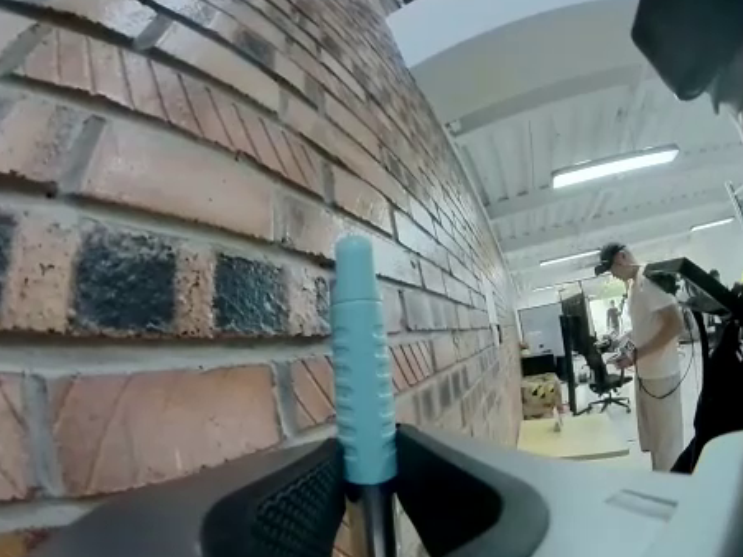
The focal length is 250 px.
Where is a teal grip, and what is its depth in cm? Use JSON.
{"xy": [359, 365], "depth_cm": 8.9}
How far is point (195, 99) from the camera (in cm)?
11.5
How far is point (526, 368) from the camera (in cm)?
276.2
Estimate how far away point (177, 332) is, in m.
0.100
